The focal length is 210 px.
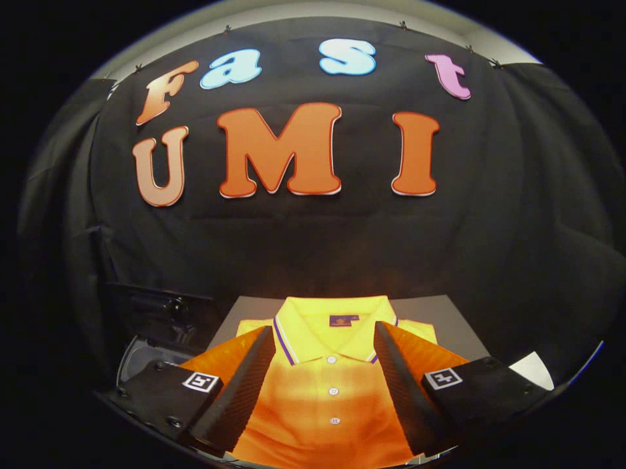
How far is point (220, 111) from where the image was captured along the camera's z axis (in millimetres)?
569

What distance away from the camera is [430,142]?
1.894 ft

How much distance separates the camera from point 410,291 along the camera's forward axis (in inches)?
30.70

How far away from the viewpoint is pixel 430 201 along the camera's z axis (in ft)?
2.127

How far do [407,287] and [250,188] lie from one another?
723mm

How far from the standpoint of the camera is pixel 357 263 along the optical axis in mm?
742

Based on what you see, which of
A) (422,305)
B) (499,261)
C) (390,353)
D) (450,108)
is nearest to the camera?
(390,353)

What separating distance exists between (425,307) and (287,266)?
1.712ft

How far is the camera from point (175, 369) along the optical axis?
65 millimetres

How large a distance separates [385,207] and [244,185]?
0.466 m

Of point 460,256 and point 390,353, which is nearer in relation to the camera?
point 390,353

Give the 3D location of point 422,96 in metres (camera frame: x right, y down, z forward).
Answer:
(0.371, -0.564, 0.520)

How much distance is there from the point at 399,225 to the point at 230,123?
0.699m

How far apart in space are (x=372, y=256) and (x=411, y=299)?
1.232ft

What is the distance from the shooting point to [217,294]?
83.7 cm

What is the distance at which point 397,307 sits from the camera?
0.340 metres

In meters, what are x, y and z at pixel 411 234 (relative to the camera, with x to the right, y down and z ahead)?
(0.345, -0.004, 0.694)

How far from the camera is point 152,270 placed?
0.838 m

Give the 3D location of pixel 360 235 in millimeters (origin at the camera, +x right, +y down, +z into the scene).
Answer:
(158, 3, 705)

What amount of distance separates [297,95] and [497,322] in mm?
1527

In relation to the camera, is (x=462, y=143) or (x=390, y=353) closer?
(x=390, y=353)

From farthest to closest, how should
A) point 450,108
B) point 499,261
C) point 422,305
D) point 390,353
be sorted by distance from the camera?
point 499,261 > point 450,108 > point 422,305 > point 390,353
